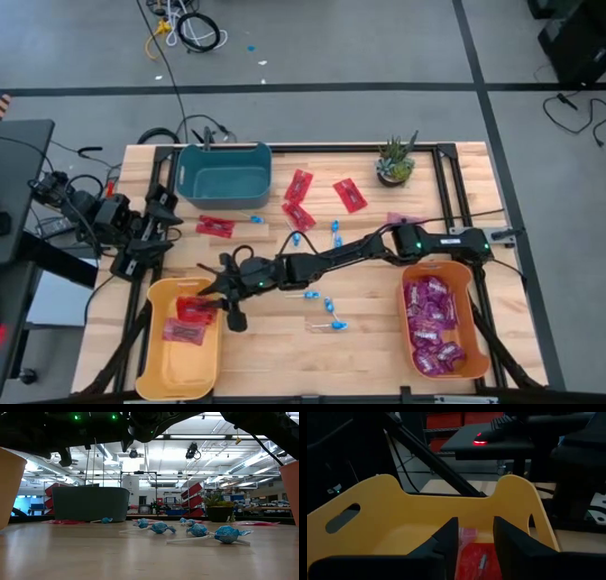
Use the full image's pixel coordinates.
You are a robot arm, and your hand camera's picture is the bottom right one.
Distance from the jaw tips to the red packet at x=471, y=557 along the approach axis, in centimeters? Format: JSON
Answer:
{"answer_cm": 9.4}
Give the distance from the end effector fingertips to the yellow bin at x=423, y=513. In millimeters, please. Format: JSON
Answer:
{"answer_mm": 204}
